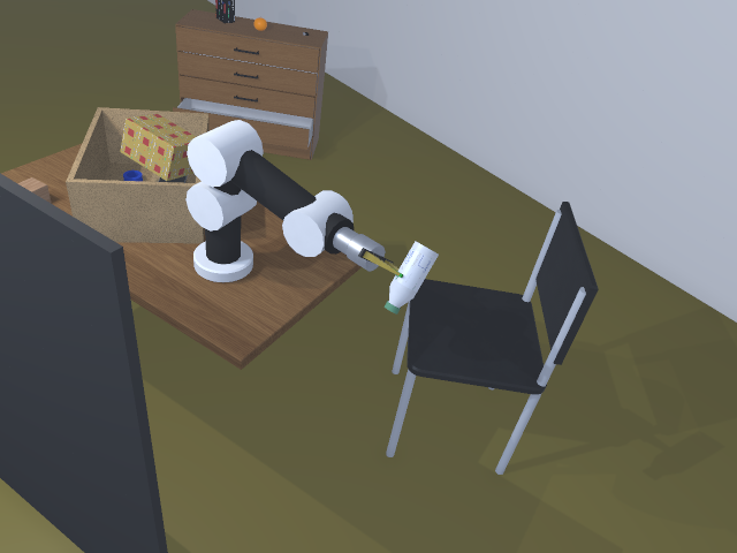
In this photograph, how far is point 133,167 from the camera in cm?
177.6

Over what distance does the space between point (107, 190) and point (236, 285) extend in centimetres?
37.1

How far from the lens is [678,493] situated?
6.927 ft

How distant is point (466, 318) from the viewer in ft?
6.466

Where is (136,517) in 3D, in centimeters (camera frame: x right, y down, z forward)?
(-49.1, 51.1, 127.7)

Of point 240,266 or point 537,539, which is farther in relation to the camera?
point 537,539

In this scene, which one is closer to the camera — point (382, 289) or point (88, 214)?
point (88, 214)

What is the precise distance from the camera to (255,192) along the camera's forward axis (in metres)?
1.284

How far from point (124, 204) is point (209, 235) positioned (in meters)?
0.230

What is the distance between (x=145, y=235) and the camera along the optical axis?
1.505 meters

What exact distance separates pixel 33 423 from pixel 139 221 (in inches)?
20.38

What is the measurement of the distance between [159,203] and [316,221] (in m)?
0.445

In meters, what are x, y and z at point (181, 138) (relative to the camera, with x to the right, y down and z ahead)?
(-0.488, -0.359, 1.574)

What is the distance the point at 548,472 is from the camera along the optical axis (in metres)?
2.103

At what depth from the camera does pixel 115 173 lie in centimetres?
174.0

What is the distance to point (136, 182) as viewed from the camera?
1.417m

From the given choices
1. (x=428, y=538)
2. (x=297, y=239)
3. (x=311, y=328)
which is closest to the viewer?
(x=297, y=239)

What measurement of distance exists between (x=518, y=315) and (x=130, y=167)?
1.305 metres

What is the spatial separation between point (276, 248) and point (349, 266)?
0.197 metres

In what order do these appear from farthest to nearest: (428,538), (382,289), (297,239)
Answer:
(382,289) → (428,538) → (297,239)

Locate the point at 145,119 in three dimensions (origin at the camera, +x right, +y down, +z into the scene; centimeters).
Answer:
(-58.8, -41.5, 159.2)

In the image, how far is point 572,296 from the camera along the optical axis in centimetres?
164.8
